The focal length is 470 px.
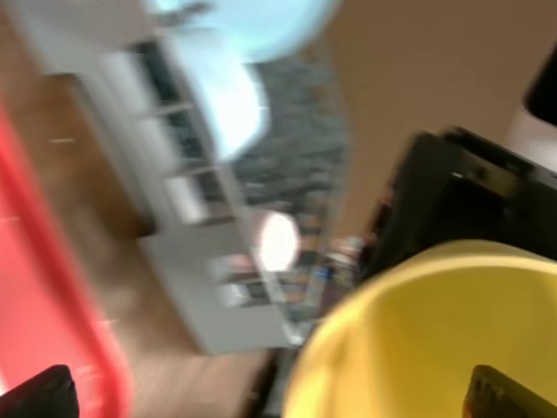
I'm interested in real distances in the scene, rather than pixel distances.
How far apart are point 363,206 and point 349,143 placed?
0.120 meters

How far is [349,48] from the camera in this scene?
2.570ft

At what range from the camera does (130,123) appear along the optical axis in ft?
1.177

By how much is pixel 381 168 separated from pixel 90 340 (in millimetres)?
626

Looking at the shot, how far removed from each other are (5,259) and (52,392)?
242 millimetres

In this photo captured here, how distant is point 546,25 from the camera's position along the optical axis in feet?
2.278

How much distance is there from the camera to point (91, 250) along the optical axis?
14.35 inches

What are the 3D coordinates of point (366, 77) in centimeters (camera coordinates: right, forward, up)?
(14.8, 79.4, 22.0)

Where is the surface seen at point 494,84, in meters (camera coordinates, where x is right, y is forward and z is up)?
(0.340, 0.745, 0.196)

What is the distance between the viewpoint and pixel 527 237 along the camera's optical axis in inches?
5.92

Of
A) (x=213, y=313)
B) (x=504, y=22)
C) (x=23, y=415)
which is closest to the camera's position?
(x=23, y=415)

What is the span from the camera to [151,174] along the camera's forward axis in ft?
1.246

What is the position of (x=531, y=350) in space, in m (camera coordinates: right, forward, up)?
(0.061, 0.112, -0.034)

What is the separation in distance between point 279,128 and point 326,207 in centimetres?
13.2

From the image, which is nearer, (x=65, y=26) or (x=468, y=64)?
(x=65, y=26)

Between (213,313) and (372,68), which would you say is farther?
(372,68)

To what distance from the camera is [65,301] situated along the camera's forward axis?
32.2 cm

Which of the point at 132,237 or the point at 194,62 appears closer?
the point at 194,62

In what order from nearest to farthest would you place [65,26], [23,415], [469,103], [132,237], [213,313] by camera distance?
[23,415] → [65,26] → [132,237] → [213,313] → [469,103]

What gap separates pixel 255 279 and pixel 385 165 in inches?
19.32

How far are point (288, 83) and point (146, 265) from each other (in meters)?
0.401

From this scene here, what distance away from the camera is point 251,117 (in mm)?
369

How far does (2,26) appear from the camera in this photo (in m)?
0.319
